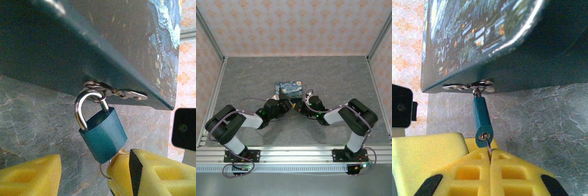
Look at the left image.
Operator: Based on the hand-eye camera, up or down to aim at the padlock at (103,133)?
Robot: up
